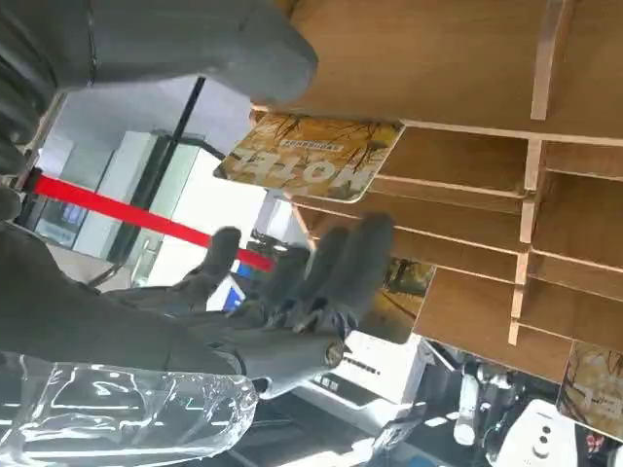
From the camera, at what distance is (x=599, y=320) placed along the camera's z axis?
16.8 cm

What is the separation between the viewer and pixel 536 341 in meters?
0.199

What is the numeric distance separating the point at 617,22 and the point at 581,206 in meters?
0.060

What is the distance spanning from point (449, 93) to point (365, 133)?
2.7 cm

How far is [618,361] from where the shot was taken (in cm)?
16.1

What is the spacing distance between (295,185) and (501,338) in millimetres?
143

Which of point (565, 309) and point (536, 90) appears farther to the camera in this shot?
point (565, 309)

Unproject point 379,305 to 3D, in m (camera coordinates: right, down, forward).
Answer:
(0.029, 0.031, 0.180)

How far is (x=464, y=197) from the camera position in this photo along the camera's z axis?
0.508ft

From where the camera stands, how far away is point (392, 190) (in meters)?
0.171

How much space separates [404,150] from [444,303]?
0.339ft

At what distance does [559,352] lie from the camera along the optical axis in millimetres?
194

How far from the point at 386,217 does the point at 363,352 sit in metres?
7.747

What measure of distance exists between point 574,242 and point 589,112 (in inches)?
2.03

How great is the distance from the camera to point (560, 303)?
0.175 metres

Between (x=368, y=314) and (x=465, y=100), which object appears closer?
(x=465, y=100)

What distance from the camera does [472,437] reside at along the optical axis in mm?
1928

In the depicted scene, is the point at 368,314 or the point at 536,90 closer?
the point at 536,90

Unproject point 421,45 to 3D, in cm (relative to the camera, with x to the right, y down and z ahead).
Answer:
(3.5, -6.0, 13.4)

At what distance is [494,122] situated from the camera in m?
0.114

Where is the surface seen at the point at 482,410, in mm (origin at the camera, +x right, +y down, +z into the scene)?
(816, 846, 2005)
